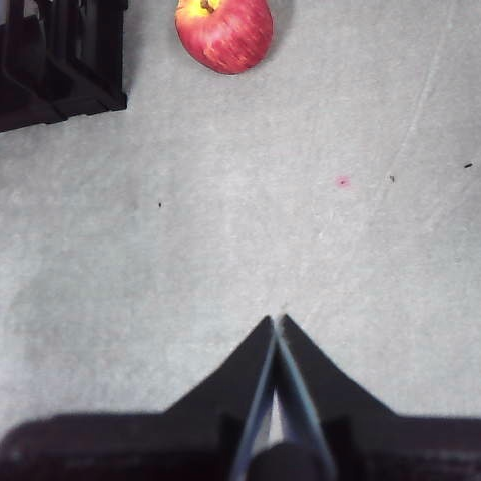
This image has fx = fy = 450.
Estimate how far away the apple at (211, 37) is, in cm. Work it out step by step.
Actual size ~ 7.4 cm
Endpoints: (178, 37), (272, 37)
Apparent size = 272 - 178 = 94 px
Depth = focal length * actual size / apparent size = 450 * 7.4 / 94 = 35.4 cm
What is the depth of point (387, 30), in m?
0.365
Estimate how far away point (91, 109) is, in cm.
42.6
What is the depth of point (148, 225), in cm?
39.8
